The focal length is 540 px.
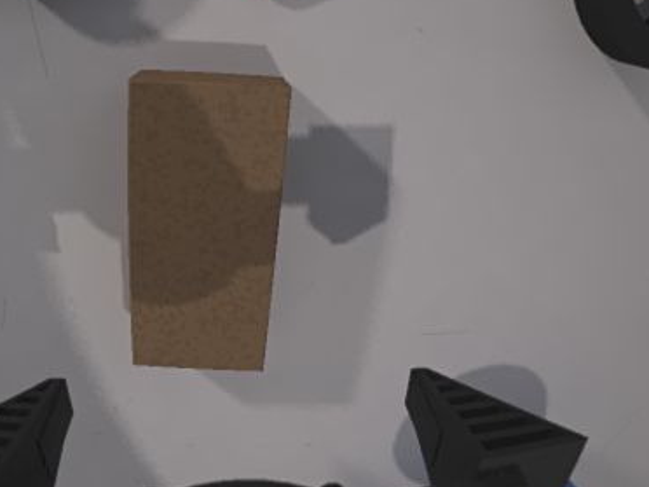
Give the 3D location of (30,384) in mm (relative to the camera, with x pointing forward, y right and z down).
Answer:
(210, -129, 65)

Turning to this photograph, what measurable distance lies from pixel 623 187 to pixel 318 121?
14.3cm

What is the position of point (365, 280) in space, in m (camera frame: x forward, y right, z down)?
(0.214, 0.016, 0.014)

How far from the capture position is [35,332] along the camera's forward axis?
0.655ft

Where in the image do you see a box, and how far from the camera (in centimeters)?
(203, 215), 16.3 centimeters

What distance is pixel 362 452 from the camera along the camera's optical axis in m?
0.257

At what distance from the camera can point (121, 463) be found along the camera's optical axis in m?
0.237

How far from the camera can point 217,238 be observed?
6.59 inches

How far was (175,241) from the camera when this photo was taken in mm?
166

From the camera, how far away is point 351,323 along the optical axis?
0.222 metres

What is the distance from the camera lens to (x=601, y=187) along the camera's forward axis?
21.6cm

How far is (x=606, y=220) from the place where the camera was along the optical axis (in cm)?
22.4
